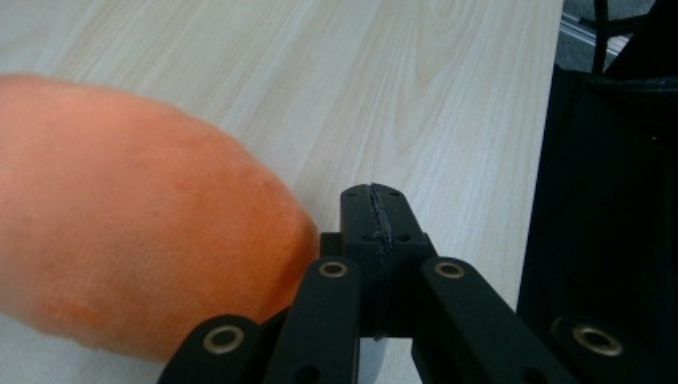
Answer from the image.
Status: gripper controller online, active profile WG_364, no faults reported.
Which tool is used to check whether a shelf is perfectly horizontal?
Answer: A spirit level
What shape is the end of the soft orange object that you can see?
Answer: Rounded and tapering
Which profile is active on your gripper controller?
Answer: The active profile is WG_364.
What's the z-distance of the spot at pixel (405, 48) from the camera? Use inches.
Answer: 7.3 inches
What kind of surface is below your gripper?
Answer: It is a pale tabletop with a wood-grain look.
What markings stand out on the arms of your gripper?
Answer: The black arms have round, brass-coloured rings on them.
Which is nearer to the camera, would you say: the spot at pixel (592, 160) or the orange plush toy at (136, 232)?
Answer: The orange plush toy at (136, 232)
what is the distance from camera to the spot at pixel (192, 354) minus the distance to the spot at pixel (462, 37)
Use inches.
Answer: -5.6 inches
